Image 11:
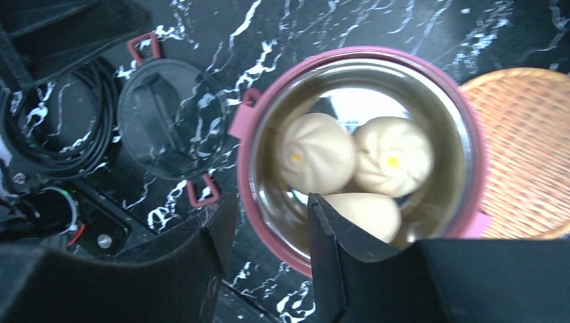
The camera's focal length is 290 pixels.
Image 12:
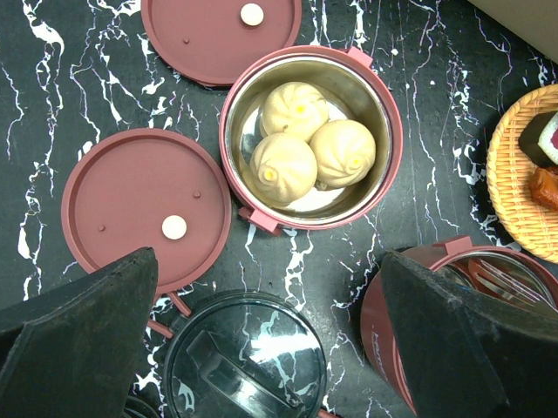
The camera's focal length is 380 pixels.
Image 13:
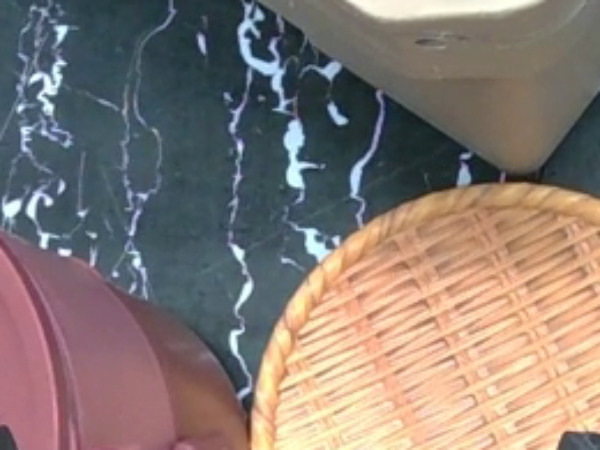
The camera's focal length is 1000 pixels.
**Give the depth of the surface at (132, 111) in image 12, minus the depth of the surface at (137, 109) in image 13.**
-9.9 centimetres

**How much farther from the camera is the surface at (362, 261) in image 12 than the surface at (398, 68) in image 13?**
12.1 centimetres

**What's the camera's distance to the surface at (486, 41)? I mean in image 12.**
roughly 38.7 centimetres

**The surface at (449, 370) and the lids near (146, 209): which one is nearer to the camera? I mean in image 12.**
the surface at (449, 370)

